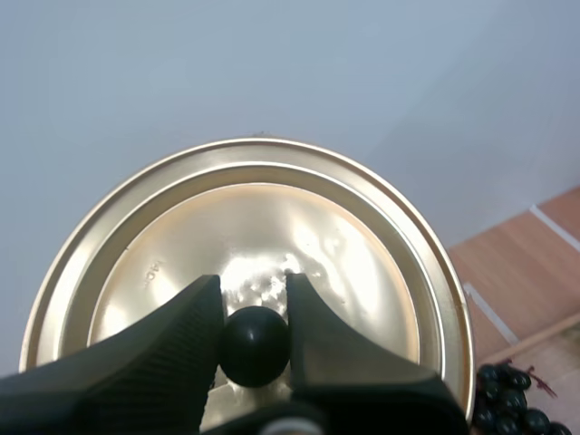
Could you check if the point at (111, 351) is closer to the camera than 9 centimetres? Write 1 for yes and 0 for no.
1
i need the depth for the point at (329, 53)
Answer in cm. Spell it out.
Twenty-three centimetres
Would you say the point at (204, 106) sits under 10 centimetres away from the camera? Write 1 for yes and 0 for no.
0
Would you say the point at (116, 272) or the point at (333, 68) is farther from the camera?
The point at (333, 68)
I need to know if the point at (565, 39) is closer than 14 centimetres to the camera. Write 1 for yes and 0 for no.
0
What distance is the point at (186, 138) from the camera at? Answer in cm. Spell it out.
Twenty-three centimetres
